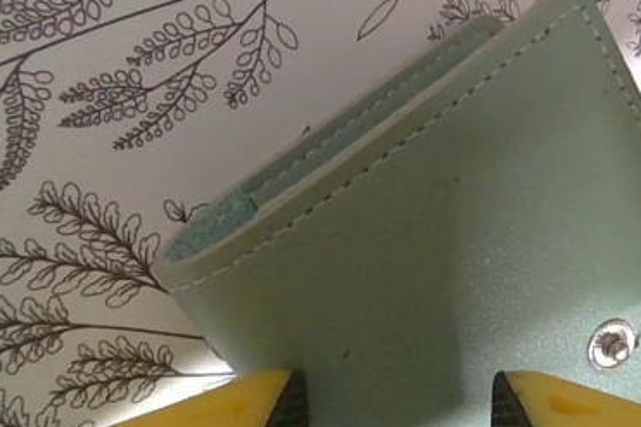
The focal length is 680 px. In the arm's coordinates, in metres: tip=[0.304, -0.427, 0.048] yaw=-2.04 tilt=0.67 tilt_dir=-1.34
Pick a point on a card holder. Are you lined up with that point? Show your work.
Card holder: pixel (488, 218)
Spot straight below the gripper: (386, 392)
Offset right in the picture ~ 0.012 m
Offset up in the picture ~ 0.024 m
Picture right, in the arm's axes = (cos(yaw), sin(yaw)) = (cos(-2.04), sin(-2.04)) = (-0.452, -0.892)
Picture up, in the arm's axes = (-sin(yaw), cos(yaw)) = (0.892, -0.452)
Move = offset right * picture right + offset up * picture up = 0.012 * (-0.452, -0.892) + 0.024 * (0.892, -0.452) = (0.016, -0.022) m
Target = tip + move = (0.304, -0.427) + (0.016, -0.022) = (0.320, -0.449) m
Length of the move = sqrt(0.016**2 + (-0.022)**2) = 0.027 m
Lined up (within 0.02 m)? 0.027 >= 0.02, so no
